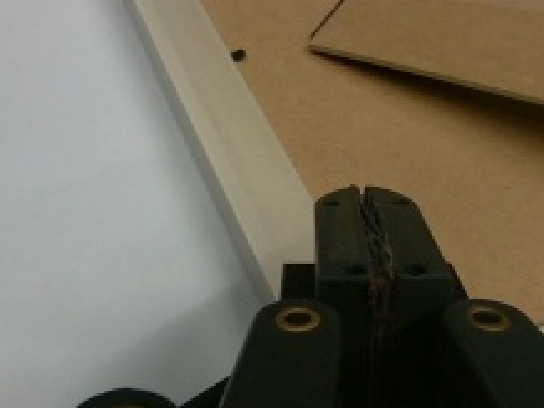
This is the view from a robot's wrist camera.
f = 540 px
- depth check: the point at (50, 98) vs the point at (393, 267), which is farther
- the point at (50, 98)
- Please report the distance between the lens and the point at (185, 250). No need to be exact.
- about 16 centimeters
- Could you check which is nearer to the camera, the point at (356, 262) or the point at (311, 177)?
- the point at (356, 262)
